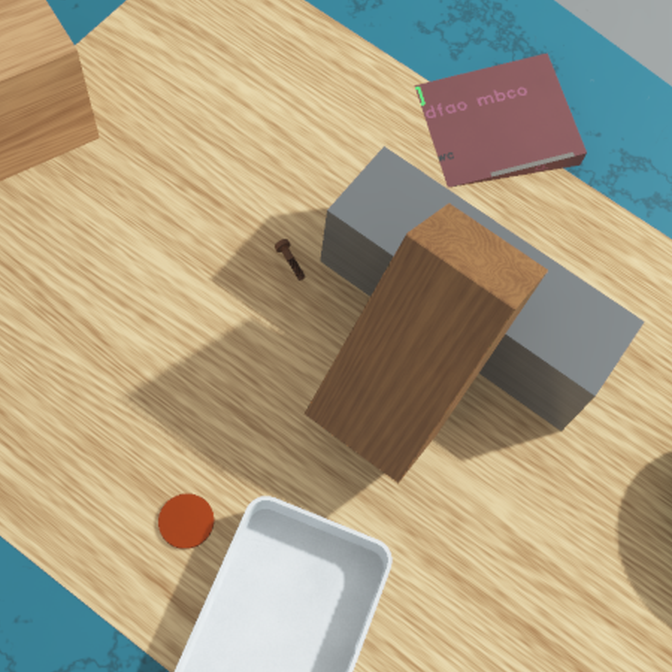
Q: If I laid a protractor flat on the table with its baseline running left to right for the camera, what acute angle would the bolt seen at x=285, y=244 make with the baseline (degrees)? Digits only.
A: 60
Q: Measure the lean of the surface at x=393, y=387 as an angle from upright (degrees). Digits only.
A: 36
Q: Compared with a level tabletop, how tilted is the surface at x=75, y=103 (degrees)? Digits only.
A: 90
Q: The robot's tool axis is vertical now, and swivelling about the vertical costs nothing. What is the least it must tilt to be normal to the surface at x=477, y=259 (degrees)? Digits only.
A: 36
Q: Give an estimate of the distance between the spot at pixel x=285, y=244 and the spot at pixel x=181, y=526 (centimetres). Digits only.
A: 14.0
